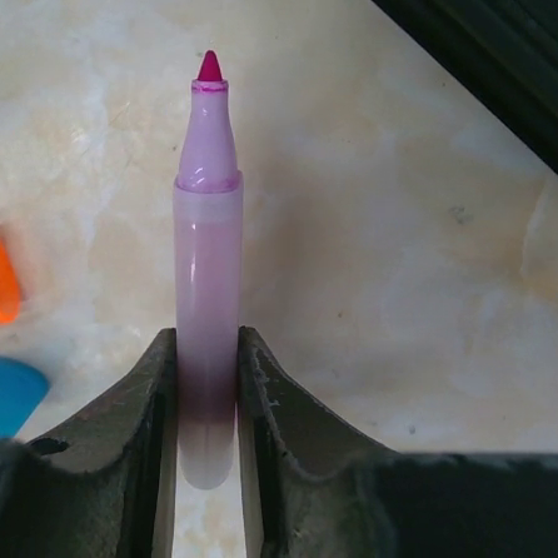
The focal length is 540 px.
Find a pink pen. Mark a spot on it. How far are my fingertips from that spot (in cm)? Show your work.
Where the fingertips would meet: at (211, 336), depth: about 14.9 cm
Pink pen: at (208, 185), depth: about 10.4 cm
Ahead = object depth - fingertip depth = 10.4 - 14.9 = -4.5 cm
Right of the fingertips: about 0.1 cm
Down from the fingertips: about -3.5 cm
Distance = sqrt(ahead^2 + right^2 + down^2) = sqrt((-4.5)^2 + 0.1^2 + (-3.5)^2) = 5.7 cm
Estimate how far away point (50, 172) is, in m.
0.151
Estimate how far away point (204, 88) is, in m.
0.103
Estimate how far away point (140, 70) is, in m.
0.140
